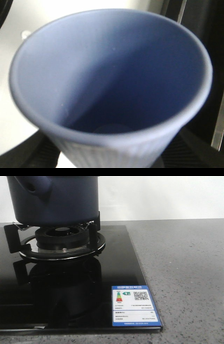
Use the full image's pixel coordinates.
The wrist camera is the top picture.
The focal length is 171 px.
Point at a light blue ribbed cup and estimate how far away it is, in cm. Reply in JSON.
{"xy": [105, 70], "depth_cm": 12.3}
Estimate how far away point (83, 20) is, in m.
0.098
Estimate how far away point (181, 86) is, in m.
0.086
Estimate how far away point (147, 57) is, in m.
0.107
